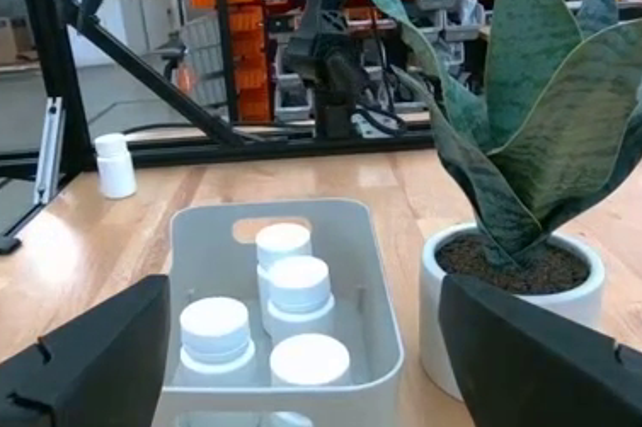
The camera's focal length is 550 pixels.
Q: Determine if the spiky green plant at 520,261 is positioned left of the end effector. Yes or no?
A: No.
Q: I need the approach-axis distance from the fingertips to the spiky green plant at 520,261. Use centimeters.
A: To be level with the spiky green plant at 520,261, the gripper must still advance 17.4 cm.
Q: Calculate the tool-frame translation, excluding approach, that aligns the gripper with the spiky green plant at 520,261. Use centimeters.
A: To line the gripper up with the spiky green plant at 520,261 in its own frame, it should move 13.7 cm right and 8.0 cm down.
